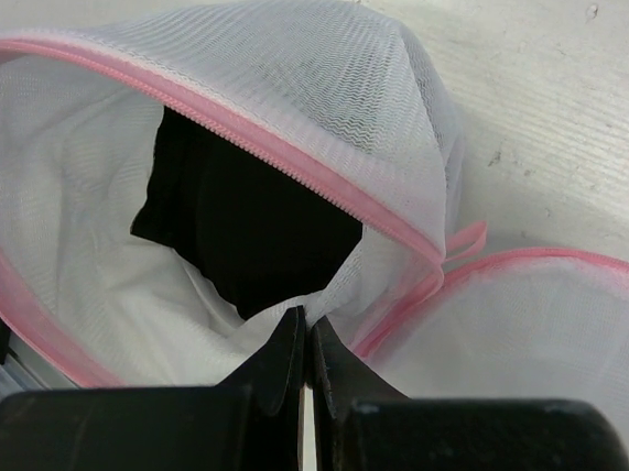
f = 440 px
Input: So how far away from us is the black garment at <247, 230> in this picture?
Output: 214mm.
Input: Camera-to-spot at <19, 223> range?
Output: 171mm.
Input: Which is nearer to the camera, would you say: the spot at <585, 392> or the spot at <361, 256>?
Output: The spot at <361, 256>.
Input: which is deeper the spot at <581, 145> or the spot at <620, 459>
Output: The spot at <581, 145>.
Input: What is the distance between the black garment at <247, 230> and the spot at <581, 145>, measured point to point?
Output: 150mm.
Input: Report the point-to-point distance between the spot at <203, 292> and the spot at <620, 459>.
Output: 195mm.
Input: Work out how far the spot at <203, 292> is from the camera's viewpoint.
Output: 210mm.
